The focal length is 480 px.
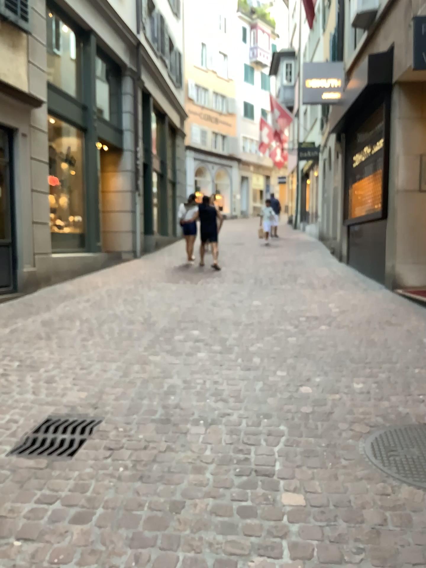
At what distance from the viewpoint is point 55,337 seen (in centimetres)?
461

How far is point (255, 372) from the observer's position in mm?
3643

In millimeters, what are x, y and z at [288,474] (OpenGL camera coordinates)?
(359, -928, -2264)

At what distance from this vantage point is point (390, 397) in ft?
10.3

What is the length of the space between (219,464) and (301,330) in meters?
2.58

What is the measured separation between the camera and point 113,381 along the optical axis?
3.52 m

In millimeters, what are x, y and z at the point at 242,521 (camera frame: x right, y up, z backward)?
(121, -989, -1952)

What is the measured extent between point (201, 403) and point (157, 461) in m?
0.72

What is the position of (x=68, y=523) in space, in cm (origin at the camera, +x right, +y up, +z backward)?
(-58, -100, -196)

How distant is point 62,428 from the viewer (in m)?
2.83

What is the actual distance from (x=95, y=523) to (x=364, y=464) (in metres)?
1.28

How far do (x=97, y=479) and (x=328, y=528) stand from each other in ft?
3.51

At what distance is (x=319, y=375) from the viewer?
11.7ft

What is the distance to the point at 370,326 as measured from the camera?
4.86 metres

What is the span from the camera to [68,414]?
3002 mm

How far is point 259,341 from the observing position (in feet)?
14.6

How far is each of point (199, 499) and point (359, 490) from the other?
71cm
